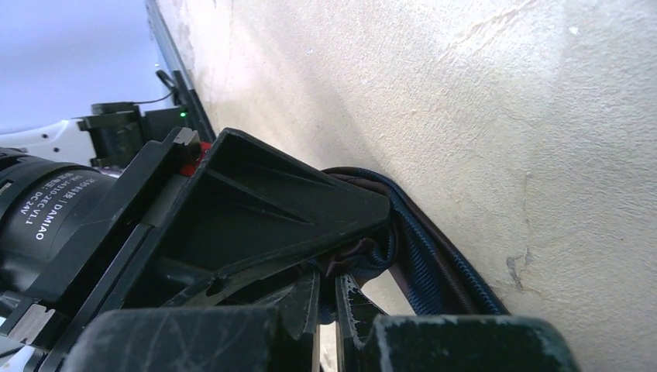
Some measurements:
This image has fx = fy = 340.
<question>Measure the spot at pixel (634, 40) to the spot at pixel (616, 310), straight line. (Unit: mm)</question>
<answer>Roughly 71 mm</answer>
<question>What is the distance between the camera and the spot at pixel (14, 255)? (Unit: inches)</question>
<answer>Roughly 4.7 in</answer>
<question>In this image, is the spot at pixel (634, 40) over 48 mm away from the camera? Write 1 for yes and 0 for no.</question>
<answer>1</answer>
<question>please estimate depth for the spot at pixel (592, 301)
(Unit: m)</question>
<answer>Roughly 0.098 m</answer>
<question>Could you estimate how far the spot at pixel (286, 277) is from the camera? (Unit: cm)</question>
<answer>Roughly 14.7 cm</answer>
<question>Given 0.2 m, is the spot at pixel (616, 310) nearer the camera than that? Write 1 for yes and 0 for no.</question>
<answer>1</answer>
